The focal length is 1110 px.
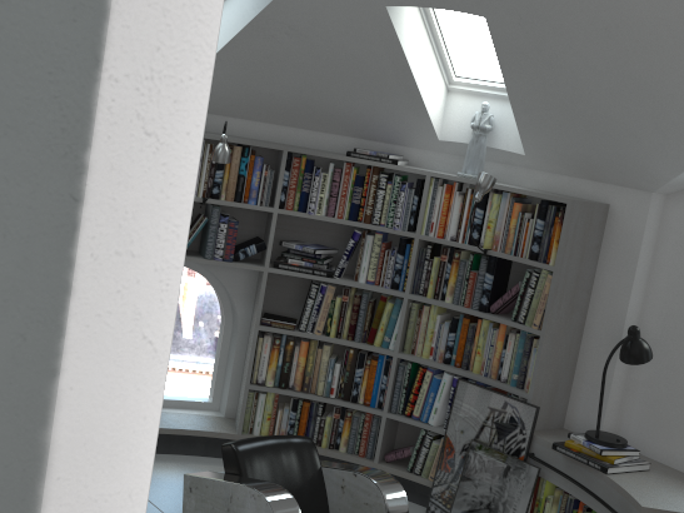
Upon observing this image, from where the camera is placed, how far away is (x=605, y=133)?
602 cm

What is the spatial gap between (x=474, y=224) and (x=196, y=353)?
28.6 meters

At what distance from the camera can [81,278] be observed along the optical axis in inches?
55.7

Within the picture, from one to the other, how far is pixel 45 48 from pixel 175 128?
0.67ft

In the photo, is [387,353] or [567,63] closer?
[567,63]

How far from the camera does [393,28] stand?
613cm

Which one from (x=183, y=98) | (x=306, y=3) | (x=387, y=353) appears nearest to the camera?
(x=183, y=98)

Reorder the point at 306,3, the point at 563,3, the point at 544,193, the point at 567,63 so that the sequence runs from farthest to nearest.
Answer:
1. the point at 544,193
2. the point at 306,3
3. the point at 567,63
4. the point at 563,3

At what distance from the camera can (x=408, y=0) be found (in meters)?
5.88

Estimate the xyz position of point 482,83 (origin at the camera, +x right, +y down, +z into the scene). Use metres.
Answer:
(0.85, -1.06, 6.81)

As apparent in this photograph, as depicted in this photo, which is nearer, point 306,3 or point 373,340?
point 306,3

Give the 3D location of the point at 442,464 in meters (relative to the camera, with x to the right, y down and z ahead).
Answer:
(0.61, 1.27, 6.78)

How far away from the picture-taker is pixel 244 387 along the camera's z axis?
7.14 meters

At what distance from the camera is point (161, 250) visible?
148 cm

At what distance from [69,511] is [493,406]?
5286 mm

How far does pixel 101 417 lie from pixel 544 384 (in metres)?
5.26

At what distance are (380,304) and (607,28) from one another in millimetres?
2505

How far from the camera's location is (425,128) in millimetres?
6939

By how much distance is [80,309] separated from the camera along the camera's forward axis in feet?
4.67

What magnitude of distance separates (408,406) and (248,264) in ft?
4.41

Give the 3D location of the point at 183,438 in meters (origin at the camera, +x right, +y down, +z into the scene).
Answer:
(-1.02, 1.17, 7.06)

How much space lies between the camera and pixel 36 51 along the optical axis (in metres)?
1.32
